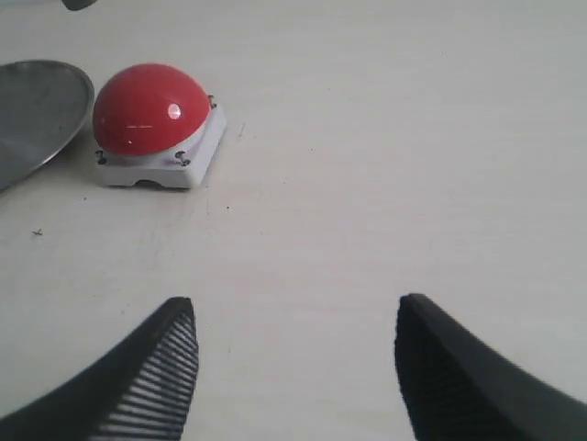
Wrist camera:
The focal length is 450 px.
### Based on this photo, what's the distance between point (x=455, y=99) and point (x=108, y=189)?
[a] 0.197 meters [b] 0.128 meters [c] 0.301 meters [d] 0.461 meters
c

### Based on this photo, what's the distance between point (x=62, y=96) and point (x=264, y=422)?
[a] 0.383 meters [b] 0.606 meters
a

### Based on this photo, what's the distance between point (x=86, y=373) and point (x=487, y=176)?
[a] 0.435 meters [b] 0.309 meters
b

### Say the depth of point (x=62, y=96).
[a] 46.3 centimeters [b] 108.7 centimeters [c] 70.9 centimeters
a

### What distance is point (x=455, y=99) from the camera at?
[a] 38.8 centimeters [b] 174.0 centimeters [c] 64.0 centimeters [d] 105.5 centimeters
a

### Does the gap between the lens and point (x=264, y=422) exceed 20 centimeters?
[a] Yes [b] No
a

